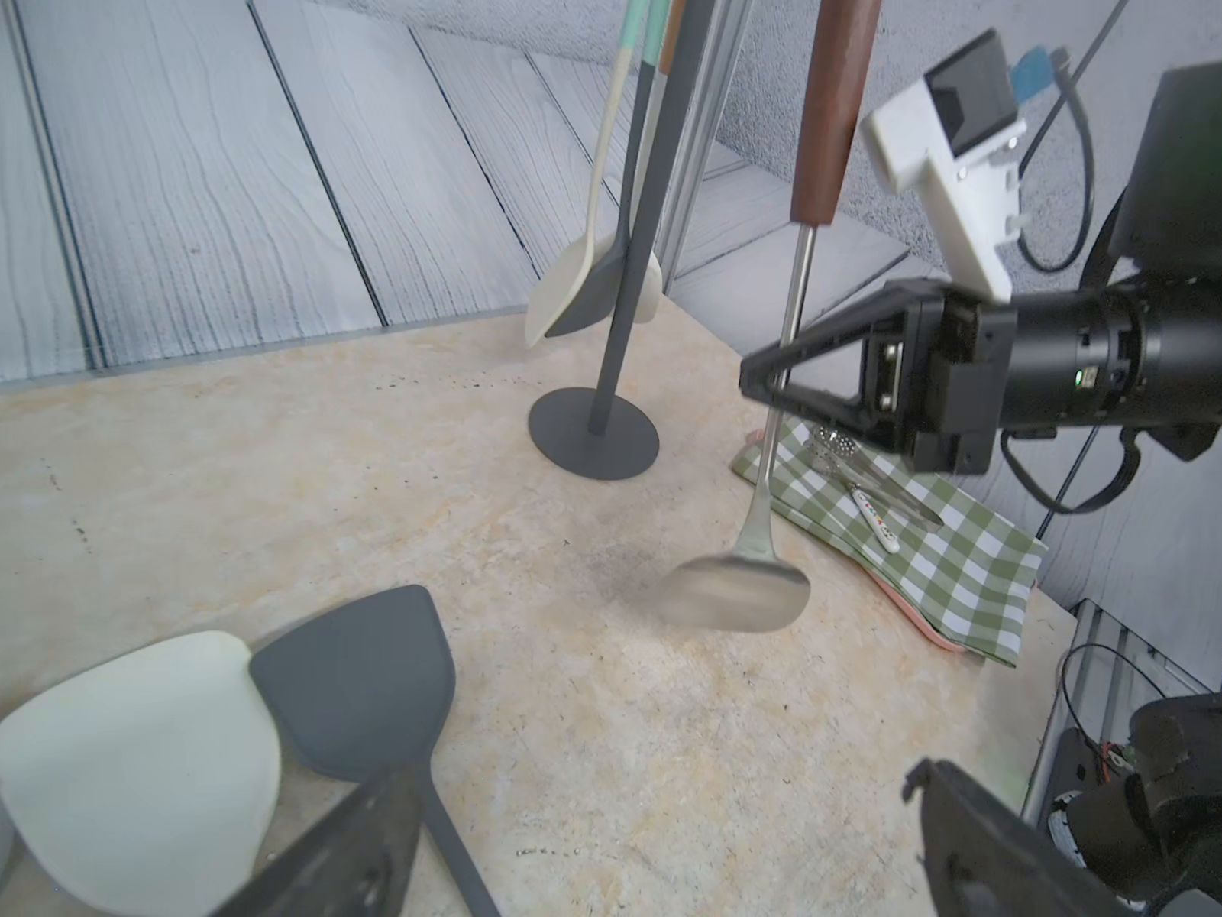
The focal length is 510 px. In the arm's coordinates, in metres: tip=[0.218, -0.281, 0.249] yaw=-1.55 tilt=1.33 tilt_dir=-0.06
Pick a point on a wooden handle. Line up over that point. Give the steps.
Wooden handle: at (820, 106)
Going straight down, the gripper lands: below the picture
Gap right in the picture ≈ 0.044 m
Gap up in the picture ≈ 0.213 m
Picture right, in the arm's axes = (cos(yaw), sin(yaw)) = (cos(-1.55), sin(-1.55)) = (0.021, -1.000)
Picture up, in the arm's axes = (-sin(yaw), cos(yaw)) = (1.000, 0.021)
Move = gap right × picture right + gap up × picture up = 0.044 × (0.021, -1.000) + 0.213 × (1.000, 0.021) = (0.214, -0.040) m
Target = tip + move = (0.218, -0.281) + (0.214, -0.040) = (0.432, -0.321) m
Distance to move = √(0.214² + (-0.040)²) = 0.218 m
Lined up before the move (within 0.02 m)? 0.218 ≥ 0.02, so no
